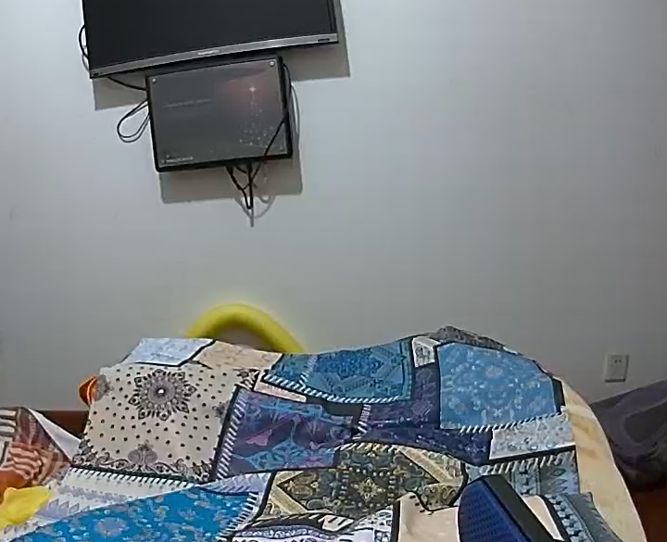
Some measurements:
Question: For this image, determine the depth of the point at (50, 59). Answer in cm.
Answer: 157.9

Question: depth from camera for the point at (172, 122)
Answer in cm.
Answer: 154.9

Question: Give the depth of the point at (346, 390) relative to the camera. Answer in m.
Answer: 0.970

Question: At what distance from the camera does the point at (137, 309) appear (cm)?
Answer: 172.9

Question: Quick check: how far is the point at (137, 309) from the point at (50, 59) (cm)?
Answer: 87.0

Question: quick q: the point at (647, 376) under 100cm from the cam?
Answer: No

